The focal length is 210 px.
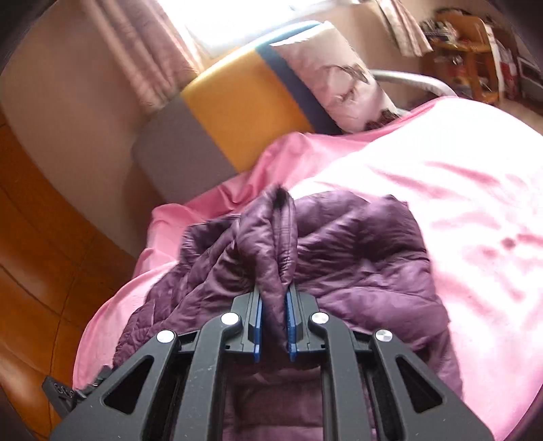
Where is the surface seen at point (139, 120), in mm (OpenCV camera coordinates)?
(-720, -584, 866)

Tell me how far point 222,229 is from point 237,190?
0.51 metres

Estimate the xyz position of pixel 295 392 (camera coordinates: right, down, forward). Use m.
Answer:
(0.022, 0.149, 0.145)

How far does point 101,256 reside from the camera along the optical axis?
3.788 feet

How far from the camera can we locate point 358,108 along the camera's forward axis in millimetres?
658

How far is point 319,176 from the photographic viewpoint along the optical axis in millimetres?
357

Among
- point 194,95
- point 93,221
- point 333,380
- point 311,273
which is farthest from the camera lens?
point 93,221

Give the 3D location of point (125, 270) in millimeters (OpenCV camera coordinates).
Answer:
(-1155, 338, 1333)

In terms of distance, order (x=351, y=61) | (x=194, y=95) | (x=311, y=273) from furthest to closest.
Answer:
(x=194, y=95)
(x=351, y=61)
(x=311, y=273)

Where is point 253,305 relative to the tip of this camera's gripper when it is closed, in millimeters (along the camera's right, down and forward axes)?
(-9, -2, -41)

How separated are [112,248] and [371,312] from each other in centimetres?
175.2

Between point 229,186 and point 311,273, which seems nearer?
point 311,273

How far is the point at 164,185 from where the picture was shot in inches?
34.12

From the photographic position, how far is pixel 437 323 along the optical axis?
4.47 inches

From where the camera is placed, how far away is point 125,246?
4.502ft

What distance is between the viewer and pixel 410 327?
0.402 ft

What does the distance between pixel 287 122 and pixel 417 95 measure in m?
1.13

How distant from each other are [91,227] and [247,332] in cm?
172.8

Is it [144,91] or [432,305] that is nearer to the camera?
[432,305]

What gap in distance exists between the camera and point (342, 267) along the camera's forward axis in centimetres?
19.7

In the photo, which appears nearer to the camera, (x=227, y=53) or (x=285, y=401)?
(x=285, y=401)

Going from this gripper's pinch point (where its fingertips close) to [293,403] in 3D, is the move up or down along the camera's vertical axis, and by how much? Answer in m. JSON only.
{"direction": "down", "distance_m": 0.121}

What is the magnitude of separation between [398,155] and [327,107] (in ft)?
1.86

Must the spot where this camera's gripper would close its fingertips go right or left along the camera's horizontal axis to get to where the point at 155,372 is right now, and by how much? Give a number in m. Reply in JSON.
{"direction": "left", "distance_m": 0.036}

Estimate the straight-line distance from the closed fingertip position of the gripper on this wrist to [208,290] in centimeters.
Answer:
5.6

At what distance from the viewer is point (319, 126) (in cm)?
78.8

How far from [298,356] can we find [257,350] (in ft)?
0.05
